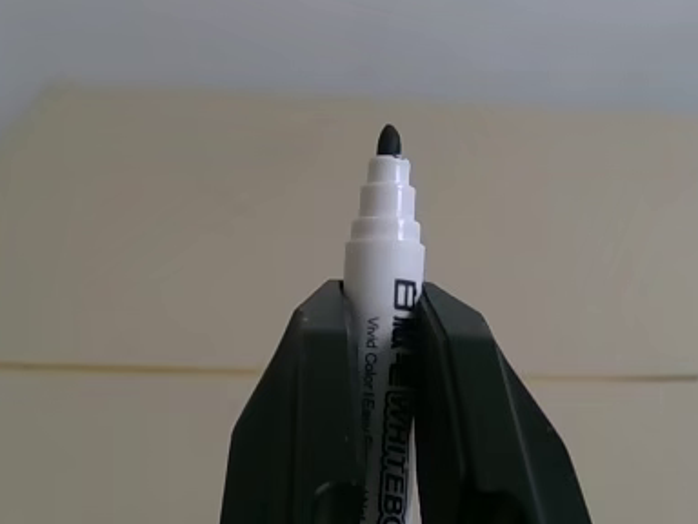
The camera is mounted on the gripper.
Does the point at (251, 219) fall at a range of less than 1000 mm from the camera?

yes

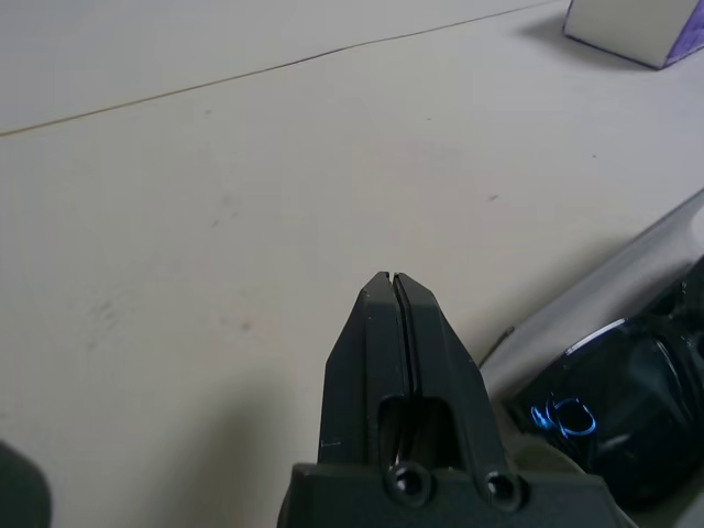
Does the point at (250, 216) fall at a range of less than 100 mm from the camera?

no

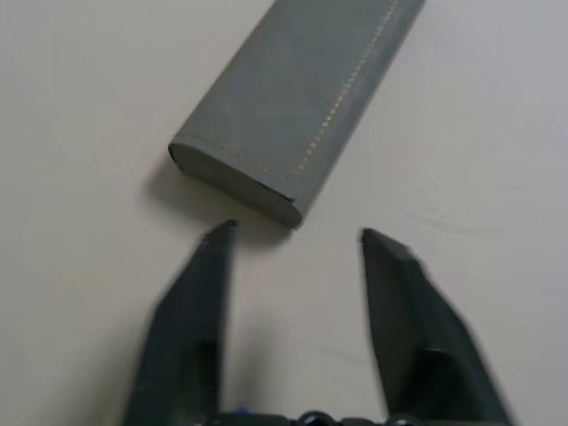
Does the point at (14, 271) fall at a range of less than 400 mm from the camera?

yes

